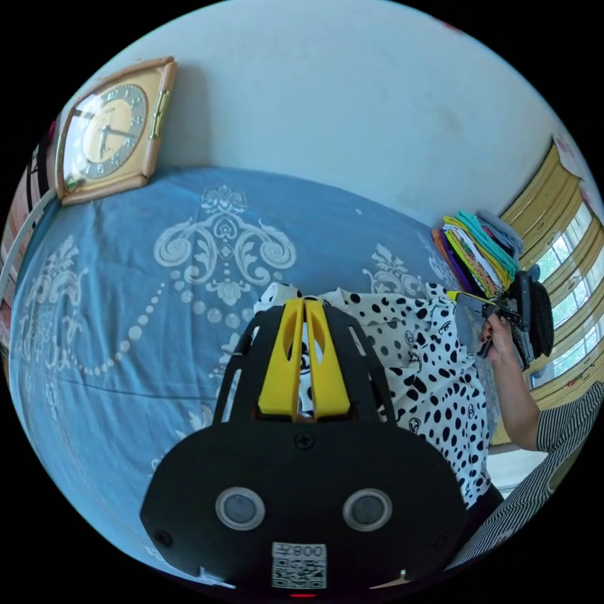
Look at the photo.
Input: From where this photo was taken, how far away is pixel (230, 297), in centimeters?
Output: approximately 34.6 centimeters
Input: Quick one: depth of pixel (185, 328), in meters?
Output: approximately 0.285 meters
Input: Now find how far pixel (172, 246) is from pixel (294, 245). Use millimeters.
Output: approximately 325 millimeters
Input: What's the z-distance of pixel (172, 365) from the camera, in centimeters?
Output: approximately 24.7 centimeters
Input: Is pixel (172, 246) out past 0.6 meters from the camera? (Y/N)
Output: N
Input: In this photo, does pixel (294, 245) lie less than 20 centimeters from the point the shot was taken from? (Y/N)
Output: N
